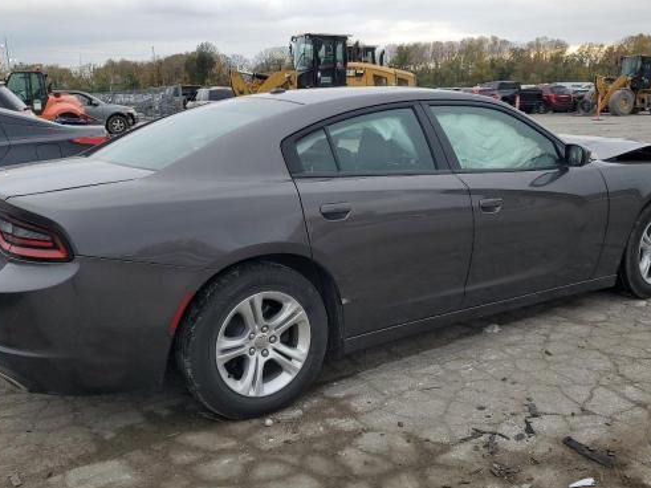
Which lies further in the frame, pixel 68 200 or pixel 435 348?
pixel 435 348

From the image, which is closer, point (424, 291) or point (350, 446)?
point (350, 446)

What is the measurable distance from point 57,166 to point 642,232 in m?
3.67

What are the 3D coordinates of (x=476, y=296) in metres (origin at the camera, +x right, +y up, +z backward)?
(0.84, -0.29, -3.81)

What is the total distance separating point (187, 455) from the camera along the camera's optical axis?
9.53 feet

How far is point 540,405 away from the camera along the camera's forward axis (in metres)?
3.28

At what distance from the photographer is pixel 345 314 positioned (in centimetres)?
338

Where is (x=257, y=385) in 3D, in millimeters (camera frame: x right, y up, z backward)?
(-312, -650, -3172)

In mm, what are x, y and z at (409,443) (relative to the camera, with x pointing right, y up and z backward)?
(358, -856, -2960)

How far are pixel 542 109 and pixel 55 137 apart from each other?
1331 inches

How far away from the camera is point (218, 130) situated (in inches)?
134

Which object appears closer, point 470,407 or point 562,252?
point 470,407

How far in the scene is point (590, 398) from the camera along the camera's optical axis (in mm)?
3343

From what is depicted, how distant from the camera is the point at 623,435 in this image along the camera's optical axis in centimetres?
300

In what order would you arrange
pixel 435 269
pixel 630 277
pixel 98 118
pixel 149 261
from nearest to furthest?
pixel 149 261 < pixel 435 269 < pixel 630 277 < pixel 98 118

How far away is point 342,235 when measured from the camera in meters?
3.26

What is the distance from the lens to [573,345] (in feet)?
13.1

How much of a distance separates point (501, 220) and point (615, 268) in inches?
49.4

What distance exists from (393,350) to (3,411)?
2.07 m

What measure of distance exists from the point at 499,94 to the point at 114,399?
118 feet

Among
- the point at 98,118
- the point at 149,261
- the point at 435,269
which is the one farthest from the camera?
the point at 98,118

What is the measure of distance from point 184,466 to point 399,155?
185 centimetres

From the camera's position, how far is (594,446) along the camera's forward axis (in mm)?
2919
